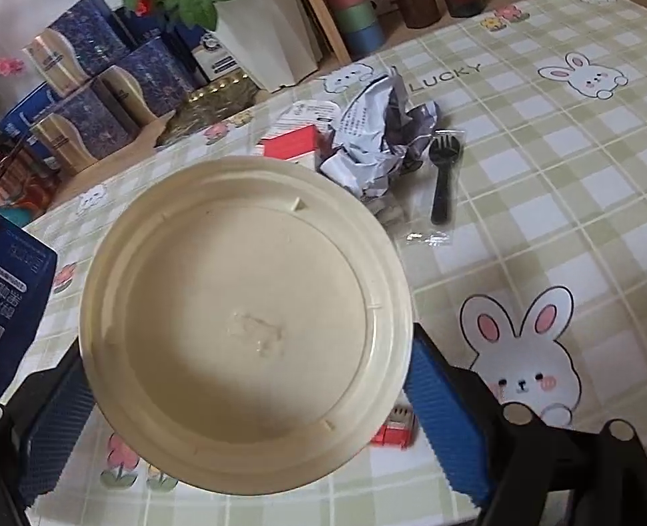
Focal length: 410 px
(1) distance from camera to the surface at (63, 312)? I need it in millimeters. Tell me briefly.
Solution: The camera is separated from the surface at (63, 312) by 419 mm.
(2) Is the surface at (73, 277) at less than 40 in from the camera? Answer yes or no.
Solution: yes
